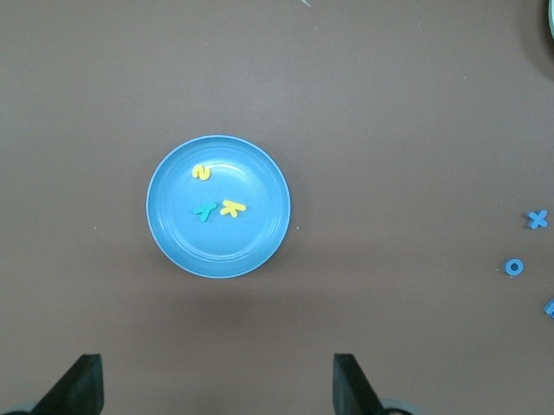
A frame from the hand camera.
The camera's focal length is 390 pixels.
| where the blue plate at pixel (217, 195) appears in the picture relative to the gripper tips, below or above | above |
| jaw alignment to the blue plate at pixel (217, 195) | left: 1.1 inches and up: 2.2 inches |
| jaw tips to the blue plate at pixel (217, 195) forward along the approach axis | 15.4 inches |
